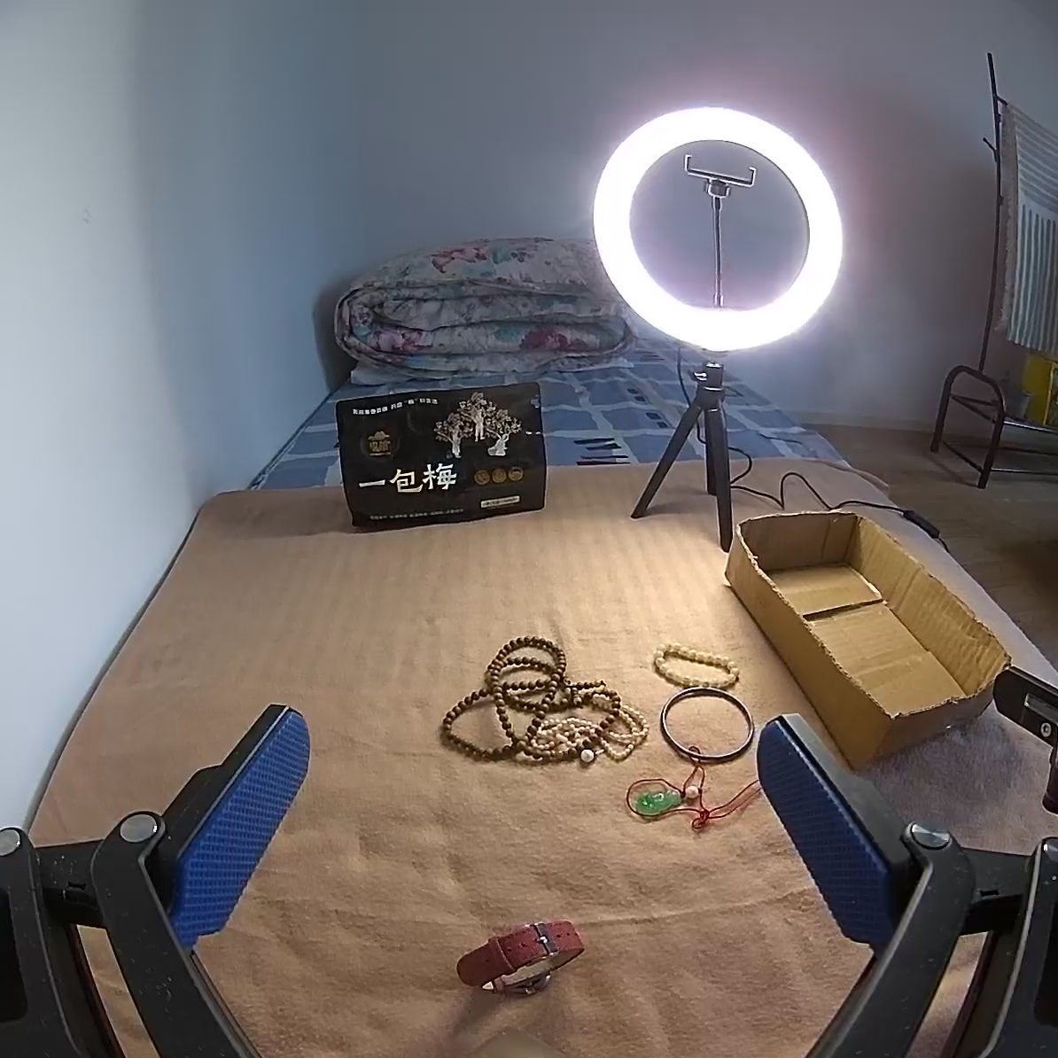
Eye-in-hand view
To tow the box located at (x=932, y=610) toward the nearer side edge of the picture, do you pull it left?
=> No
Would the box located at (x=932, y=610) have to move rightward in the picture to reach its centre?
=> No
